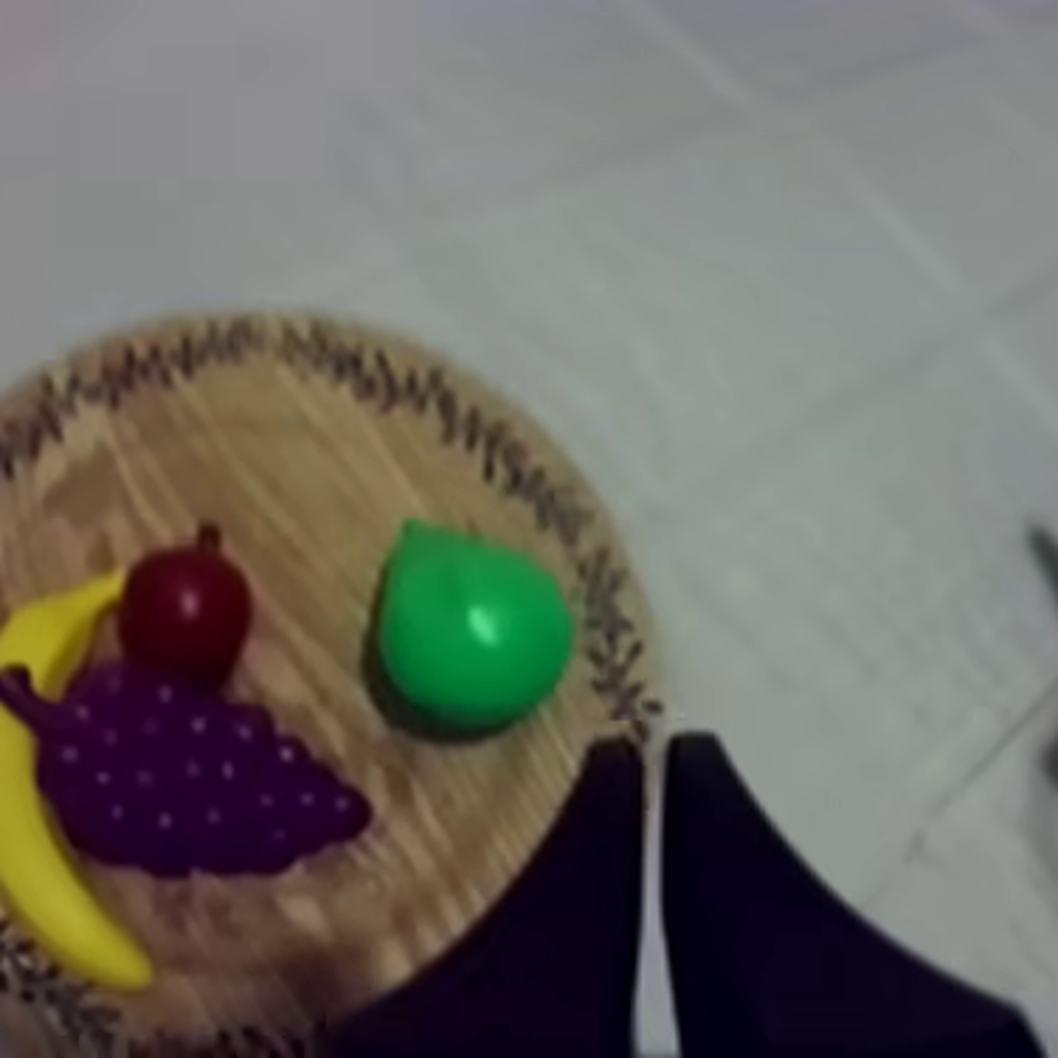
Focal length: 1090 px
Question: If the small red fruit near (x=184, y=612) is towed to the left on screen, is it being pulled toward the pear?
Answer: no

Question: Someone meant to say 'the left one' of the small red fruit near (x=184, y=612) and the pear, as the camera sees them, but said 'the right one' by mistake. Which did they intend, the small red fruit near (x=184, y=612) or the pear?
Answer: the small red fruit

Question: Is there more horizontal room between the round wooden board near (x=282, y=429) and the left edge of the photo than between it and the right edge?
Answer: no

